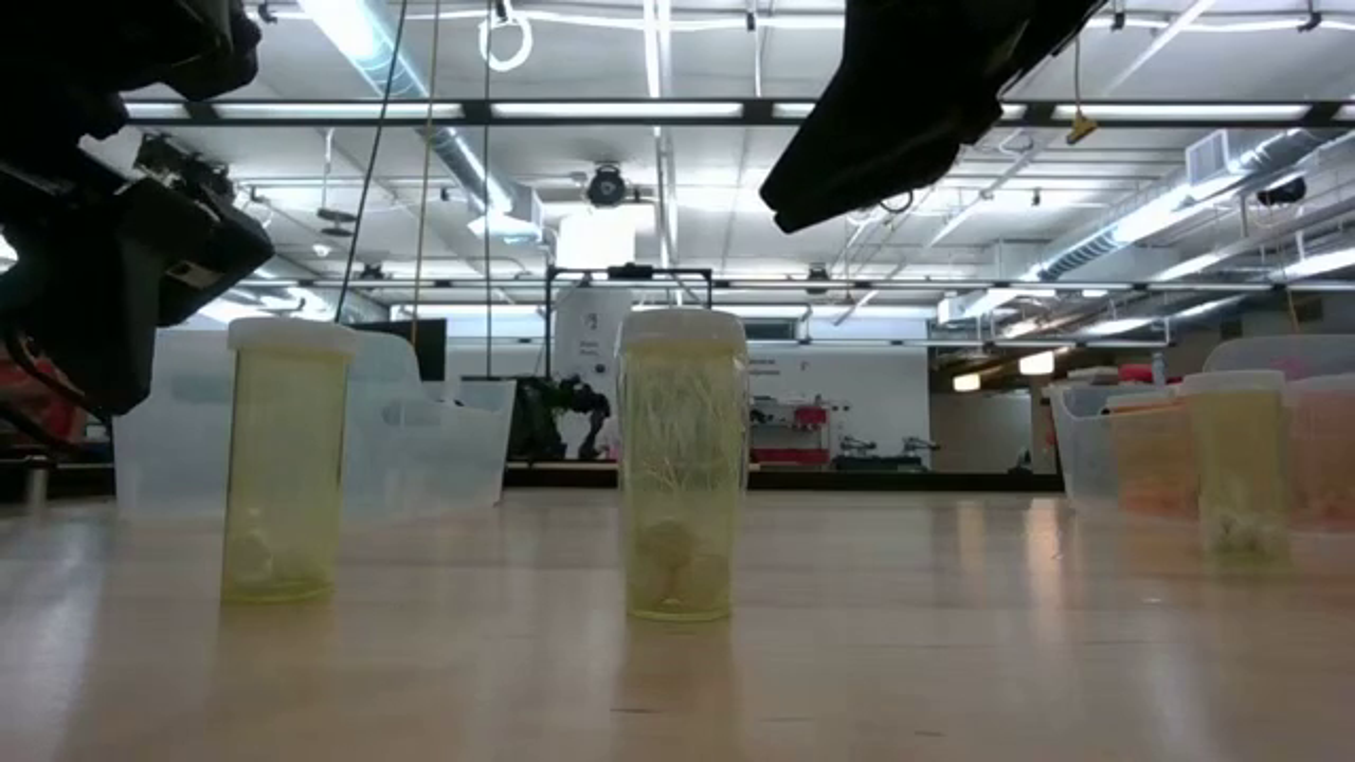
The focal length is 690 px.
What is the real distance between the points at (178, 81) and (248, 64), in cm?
2.2
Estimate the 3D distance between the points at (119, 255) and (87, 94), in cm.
5.6
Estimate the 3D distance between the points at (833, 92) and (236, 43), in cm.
20.7
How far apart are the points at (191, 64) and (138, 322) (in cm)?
8.5
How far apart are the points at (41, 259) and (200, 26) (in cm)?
8.6
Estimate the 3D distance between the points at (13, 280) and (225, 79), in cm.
9.0
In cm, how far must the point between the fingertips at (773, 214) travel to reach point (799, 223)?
2.8
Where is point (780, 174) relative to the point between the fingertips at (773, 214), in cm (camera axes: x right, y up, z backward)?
-0.2, 0.8, 3.4
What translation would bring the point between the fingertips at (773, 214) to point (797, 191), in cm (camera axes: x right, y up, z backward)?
0.4, 0.1, 3.6
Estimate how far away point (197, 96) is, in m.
0.237
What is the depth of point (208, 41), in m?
0.212
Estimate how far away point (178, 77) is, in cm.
22.8
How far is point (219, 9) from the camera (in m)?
0.209
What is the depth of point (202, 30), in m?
0.208
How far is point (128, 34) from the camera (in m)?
0.203
